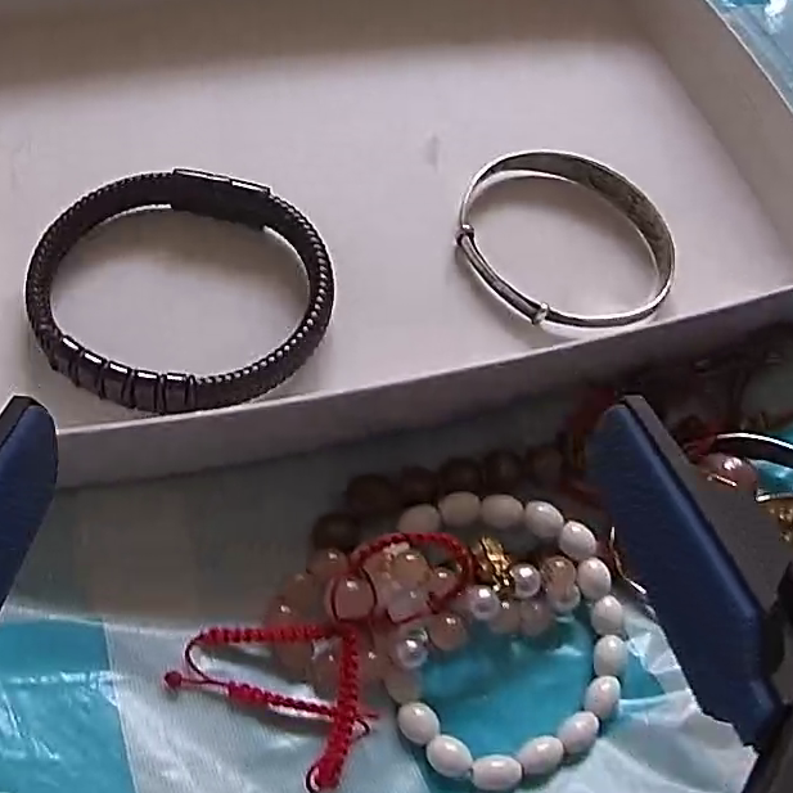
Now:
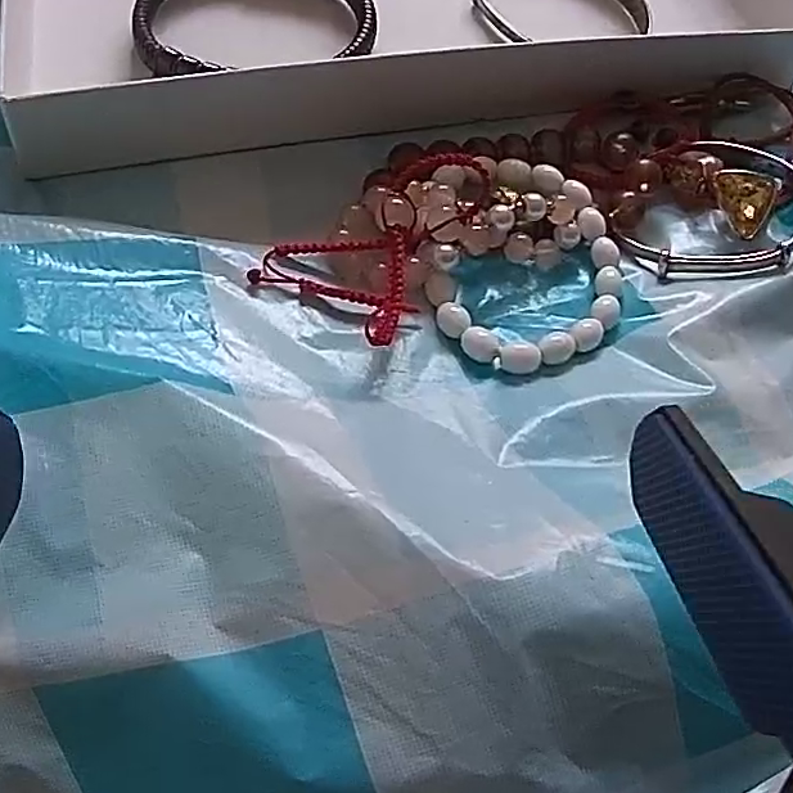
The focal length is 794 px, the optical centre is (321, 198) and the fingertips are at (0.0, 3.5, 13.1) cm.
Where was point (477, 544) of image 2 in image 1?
out of view
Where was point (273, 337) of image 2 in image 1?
[196, 764]
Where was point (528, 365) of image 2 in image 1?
[506, 782]
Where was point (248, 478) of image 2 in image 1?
out of view
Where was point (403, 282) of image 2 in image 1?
[357, 684]
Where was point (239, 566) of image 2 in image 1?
out of view
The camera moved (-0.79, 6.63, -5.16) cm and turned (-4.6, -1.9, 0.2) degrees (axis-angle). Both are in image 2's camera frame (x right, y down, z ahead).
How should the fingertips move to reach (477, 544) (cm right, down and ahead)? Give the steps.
Same point in image 1: out of view, so can't triangulate
Depth ≈ 13.2 cm
Right of the camera ≈ 2.8 cm
Down from the camera ≈ 6.3 cm
Offset = (right, down, depth) − fingertips = (2.8, 6.3, 13.2) − (0.0, 3.5, 13.1) = (2.8, 2.8, 0.1) cm
Is that point where the fingertips would close? no
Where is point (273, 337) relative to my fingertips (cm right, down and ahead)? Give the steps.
Same point in image 1: (196, 764)
Lens distortion: too large to triangulate
Depth ≈ 18.5 cm
Right of the camera = (x − centre x) × depth / focal length = (273 − 321) × 18.5 / 794 = -1.1 cm
Down from the camera = (y − centre y) × depth / focal length = (337 − 198) × 18.5 / 794 = 3.2 cm
Offset = (right, down, depth) − fingertips = (-1.1, 3.2, 18.5) − (0.0, 3.5, 13.1) = (-1.1, -0.3, 5.4) cm
Is that point where the fingertips would close? no
